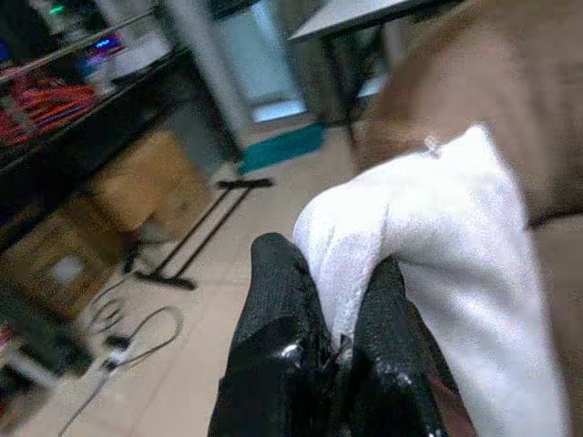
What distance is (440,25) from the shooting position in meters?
0.57

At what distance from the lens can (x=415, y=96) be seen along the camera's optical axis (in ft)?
1.68

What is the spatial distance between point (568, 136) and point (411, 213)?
597mm

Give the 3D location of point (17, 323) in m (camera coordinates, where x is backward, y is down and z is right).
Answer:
(-1.115, 0.328, -0.838)

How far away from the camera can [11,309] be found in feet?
3.61

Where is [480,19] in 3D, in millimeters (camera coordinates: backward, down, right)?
(-538, -287, 274)

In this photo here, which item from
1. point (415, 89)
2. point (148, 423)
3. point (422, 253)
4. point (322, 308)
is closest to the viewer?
point (322, 308)

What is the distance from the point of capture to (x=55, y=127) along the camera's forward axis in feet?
3.79

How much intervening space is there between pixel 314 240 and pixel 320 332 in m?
0.02

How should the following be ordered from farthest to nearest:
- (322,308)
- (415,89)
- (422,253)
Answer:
(415,89) > (422,253) > (322,308)

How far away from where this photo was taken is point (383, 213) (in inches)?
2.81

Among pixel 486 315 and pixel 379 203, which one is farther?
pixel 486 315

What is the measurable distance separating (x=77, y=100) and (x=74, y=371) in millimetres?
884

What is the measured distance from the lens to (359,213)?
71 mm

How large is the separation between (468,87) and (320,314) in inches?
21.76

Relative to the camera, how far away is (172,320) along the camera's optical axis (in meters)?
1.27

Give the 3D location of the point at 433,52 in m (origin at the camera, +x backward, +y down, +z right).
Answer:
(-0.541, -0.240, 0.205)

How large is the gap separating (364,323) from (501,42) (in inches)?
23.77

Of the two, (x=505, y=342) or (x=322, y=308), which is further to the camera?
(x=505, y=342)

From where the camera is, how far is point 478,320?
0.318 feet

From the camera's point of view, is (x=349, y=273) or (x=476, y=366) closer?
(x=349, y=273)

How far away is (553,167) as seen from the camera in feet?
1.81

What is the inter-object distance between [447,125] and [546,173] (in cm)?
18.6
